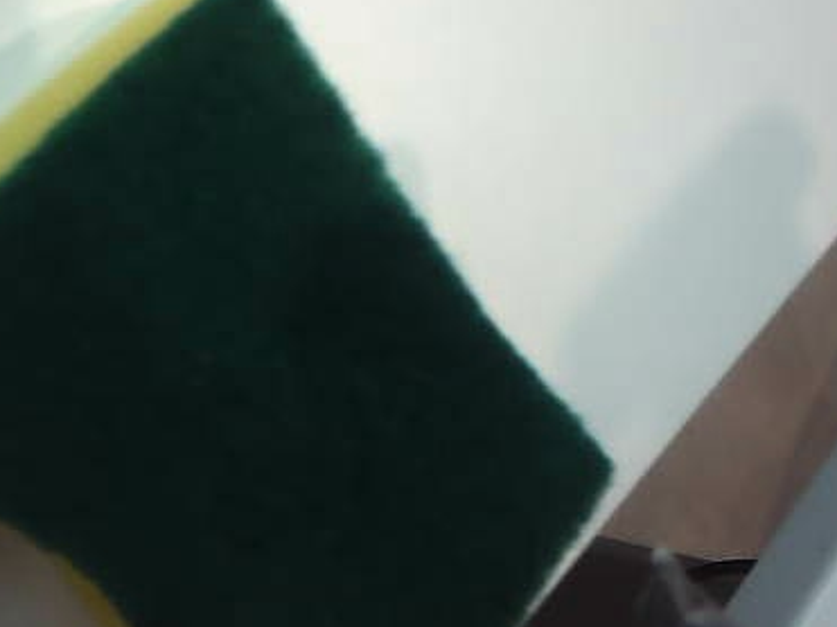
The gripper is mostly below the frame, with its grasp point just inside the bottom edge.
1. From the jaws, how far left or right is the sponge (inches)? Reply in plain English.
With respect to the gripper tips, the lateral displacement of the sponge is 0.5 in to the left.
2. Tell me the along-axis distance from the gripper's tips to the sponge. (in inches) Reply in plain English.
The forward distance from the fingertips along the gripper's pointing direction to the sponge is 1.3 in.
